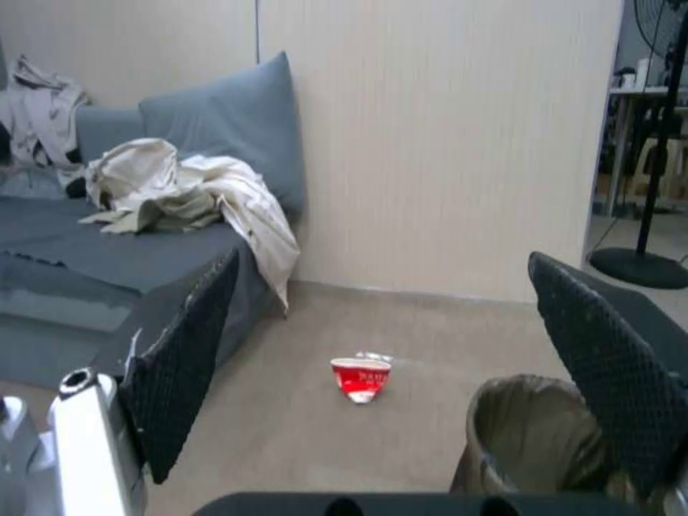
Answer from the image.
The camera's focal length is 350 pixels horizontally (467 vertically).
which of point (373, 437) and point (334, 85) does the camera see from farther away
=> point (334, 85)
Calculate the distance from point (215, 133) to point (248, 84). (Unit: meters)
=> approx. 0.18 metres
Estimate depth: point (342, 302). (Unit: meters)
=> approx. 1.40 metres
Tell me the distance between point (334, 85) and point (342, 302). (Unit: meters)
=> approx. 0.63 metres
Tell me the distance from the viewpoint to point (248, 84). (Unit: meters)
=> approx. 1.28 metres
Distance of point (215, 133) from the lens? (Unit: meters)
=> approx. 1.31 metres
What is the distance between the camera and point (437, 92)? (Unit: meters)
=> approx. 1.30 metres
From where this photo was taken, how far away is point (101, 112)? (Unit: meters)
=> approx. 1.40 metres
